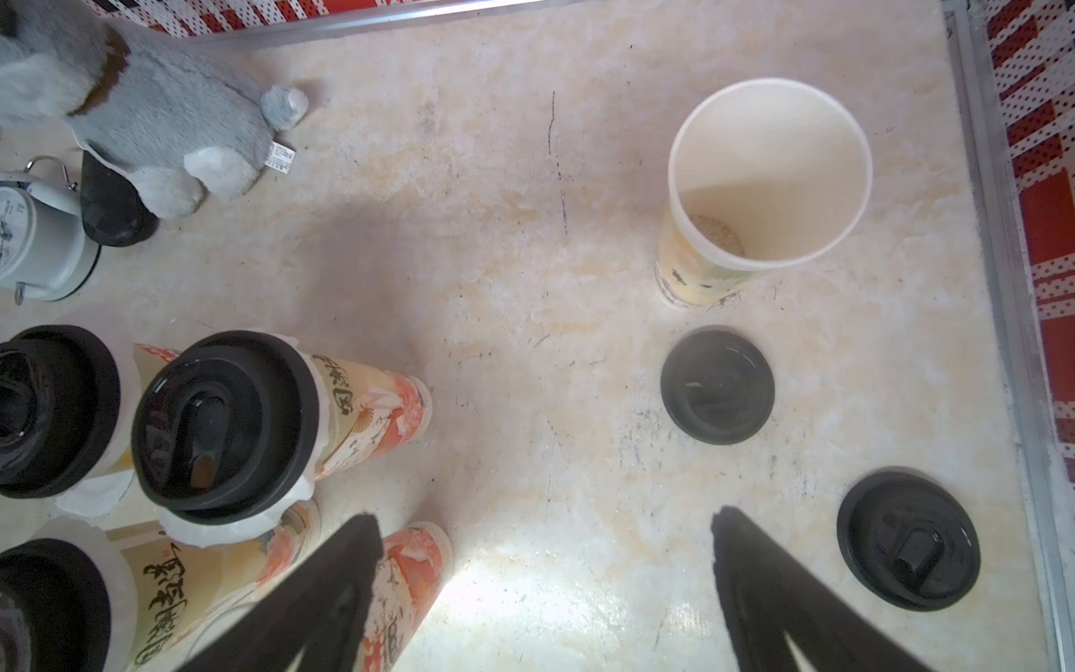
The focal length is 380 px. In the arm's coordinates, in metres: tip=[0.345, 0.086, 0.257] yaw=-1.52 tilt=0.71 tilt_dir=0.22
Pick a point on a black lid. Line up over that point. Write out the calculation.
Black lid: at (225, 418)
Where the gripper would land: (583, 459)
Error right in the picture ≈ -0.164 m
Error up in the picture ≈ 0.029 m
Picture right, in the arm's axes = (cos(yaw), sin(yaw)) = (cos(-1.52), sin(-1.52)) = (0.051, -0.999)
Picture up, in the arm's axes = (-sin(yaw), cos(yaw)) = (0.999, 0.051)
Move = error right × picture right + error up × picture up = -0.164 × (0.051, -0.999) + 0.029 × (0.999, 0.051) = (0.021, 0.165) m
Goal = tip + move = (0.345, 0.086) + (0.021, 0.165) = (0.366, 0.251) m
Length of the move = √(0.021² + 0.165²) = 0.166 m
Lined up already (within 0.02 m)? 0.166 ≥ 0.02, so no
